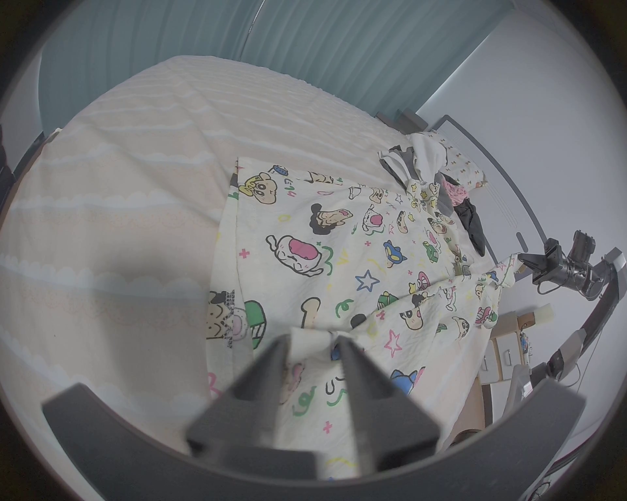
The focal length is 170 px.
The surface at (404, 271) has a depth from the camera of 0.215m.
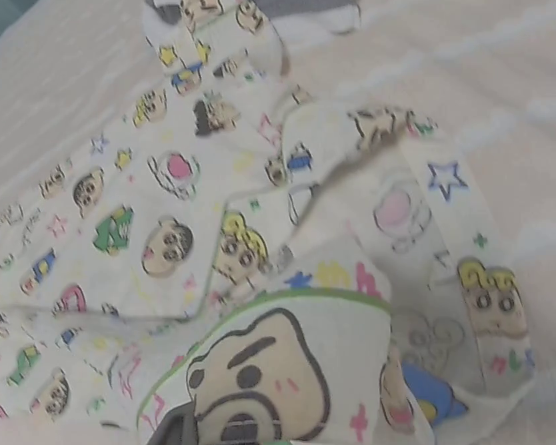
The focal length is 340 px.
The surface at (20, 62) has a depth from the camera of 0.655m.
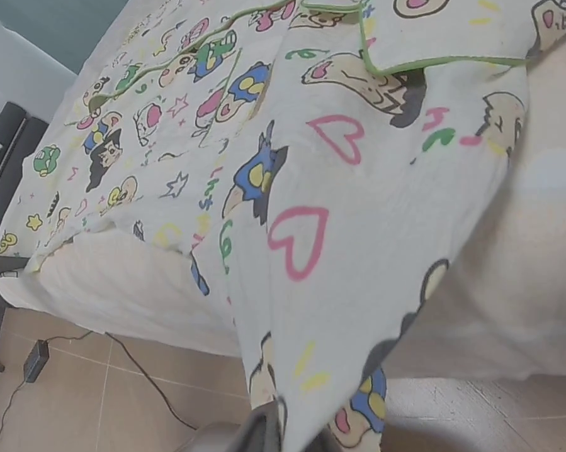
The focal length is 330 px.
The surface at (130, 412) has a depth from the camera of 0.739m.
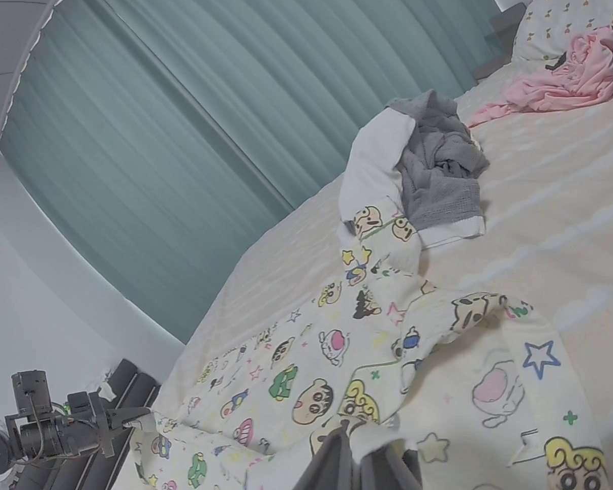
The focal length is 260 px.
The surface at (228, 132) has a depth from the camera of 1.475m.
